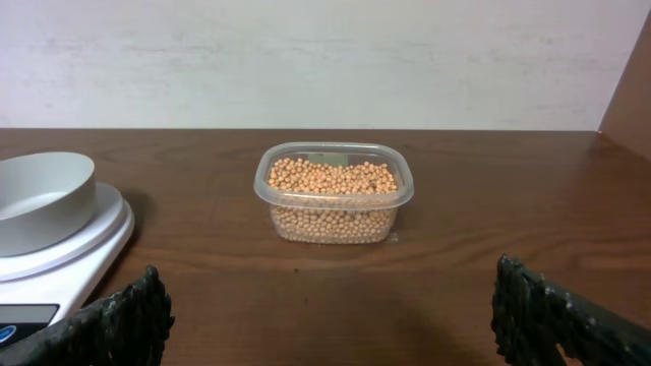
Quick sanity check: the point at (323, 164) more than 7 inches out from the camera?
yep
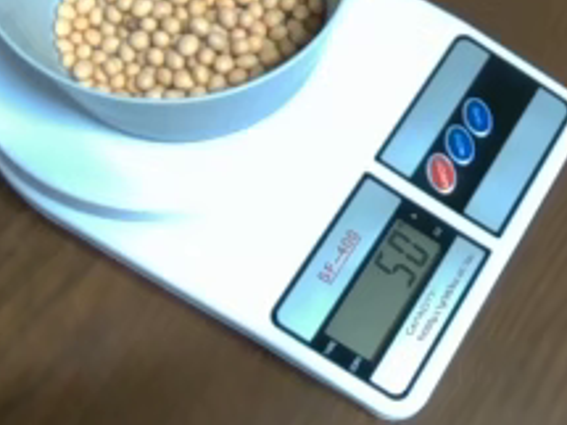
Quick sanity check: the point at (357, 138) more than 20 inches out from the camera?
nope
